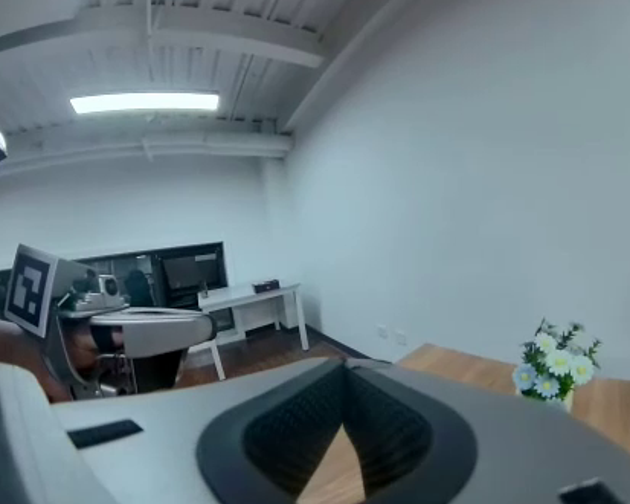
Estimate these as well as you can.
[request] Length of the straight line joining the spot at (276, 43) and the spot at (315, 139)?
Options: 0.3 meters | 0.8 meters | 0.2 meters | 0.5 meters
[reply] 0.8 meters
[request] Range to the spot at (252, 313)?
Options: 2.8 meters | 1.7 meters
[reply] 2.8 meters
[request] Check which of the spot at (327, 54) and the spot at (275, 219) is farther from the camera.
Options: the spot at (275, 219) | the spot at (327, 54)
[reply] the spot at (275, 219)
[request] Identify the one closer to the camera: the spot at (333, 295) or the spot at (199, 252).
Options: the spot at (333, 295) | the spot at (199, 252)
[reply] the spot at (333, 295)
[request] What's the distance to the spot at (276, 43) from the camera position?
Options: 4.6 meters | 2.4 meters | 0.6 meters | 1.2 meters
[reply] 1.2 meters
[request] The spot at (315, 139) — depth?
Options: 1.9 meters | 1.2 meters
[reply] 1.9 meters
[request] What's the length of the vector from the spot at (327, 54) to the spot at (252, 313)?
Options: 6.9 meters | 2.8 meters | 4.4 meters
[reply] 2.8 meters
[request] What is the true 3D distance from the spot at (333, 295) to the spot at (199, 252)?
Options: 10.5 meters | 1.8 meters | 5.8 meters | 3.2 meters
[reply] 1.8 meters
